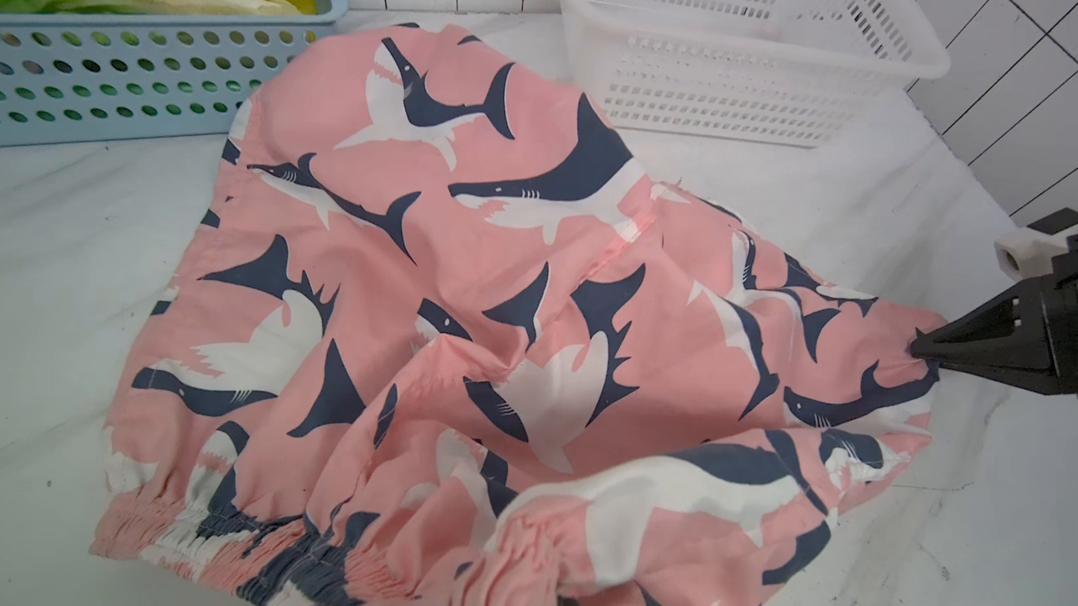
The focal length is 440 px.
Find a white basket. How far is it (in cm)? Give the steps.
Location: (755, 72)
Opposite edges: (571, 61), (948, 61)
Apparent size = 948 - 571 = 377 px
Real size ≈ 32.8 cm
Distance from the camera = focal length × real size / apparent size = 440 × 32.8 / 377 = 38.3 cm
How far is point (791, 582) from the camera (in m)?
0.274
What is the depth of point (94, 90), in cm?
28.4
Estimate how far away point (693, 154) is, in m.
0.415
